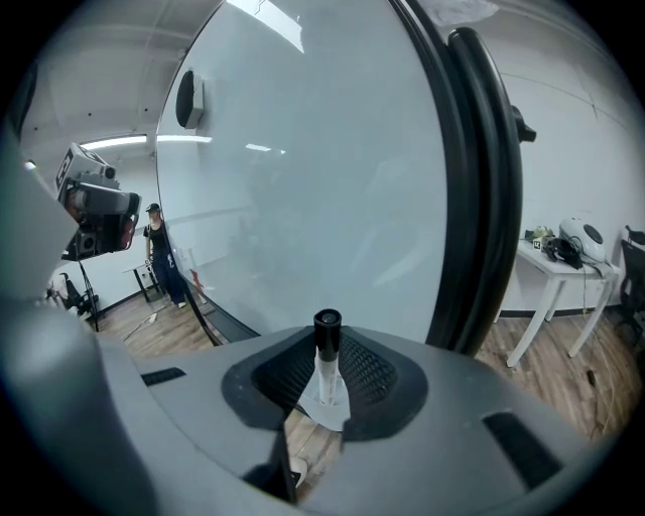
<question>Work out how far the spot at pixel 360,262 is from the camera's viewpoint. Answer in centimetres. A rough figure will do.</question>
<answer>11 centimetres.</answer>
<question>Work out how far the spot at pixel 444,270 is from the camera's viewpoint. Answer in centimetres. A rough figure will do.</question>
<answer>8 centimetres.</answer>
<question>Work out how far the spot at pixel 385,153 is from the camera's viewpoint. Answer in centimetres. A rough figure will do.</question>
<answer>8 centimetres.</answer>
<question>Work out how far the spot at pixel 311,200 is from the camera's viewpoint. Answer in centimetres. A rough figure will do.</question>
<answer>11 centimetres.</answer>
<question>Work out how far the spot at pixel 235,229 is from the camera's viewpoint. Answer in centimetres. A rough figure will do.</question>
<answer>18 centimetres.</answer>
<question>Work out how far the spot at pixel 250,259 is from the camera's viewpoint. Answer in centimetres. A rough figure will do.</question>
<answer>19 centimetres.</answer>
